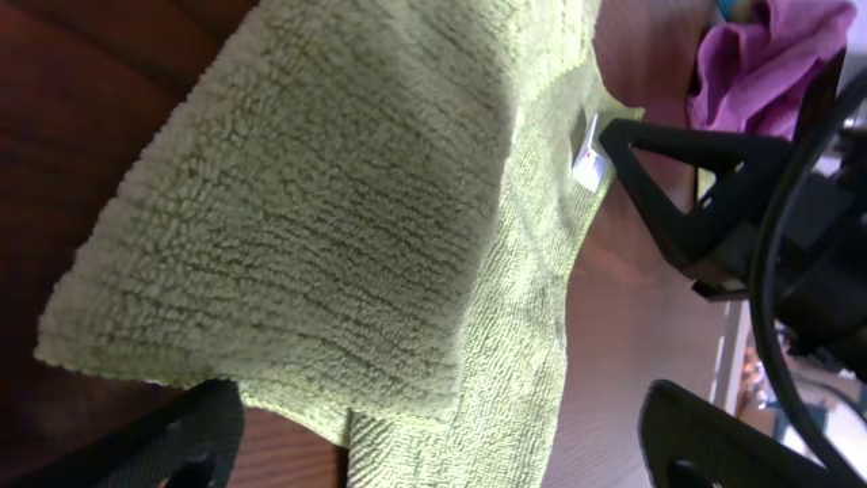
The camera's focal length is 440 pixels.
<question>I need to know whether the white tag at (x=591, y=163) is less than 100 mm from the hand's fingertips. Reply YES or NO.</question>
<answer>NO</answer>
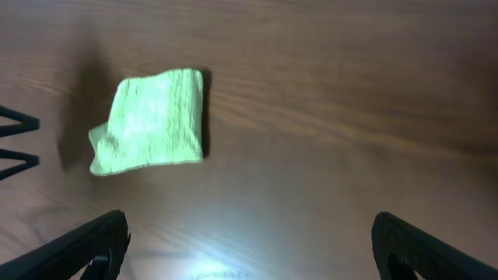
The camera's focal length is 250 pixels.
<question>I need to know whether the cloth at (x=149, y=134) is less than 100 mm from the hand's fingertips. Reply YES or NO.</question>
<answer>NO</answer>
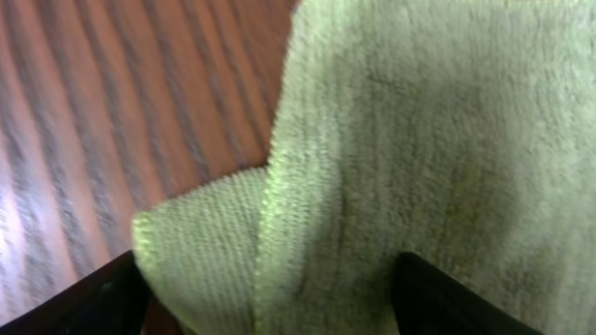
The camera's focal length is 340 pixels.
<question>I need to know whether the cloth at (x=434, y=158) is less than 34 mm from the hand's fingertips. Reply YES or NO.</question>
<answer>NO</answer>
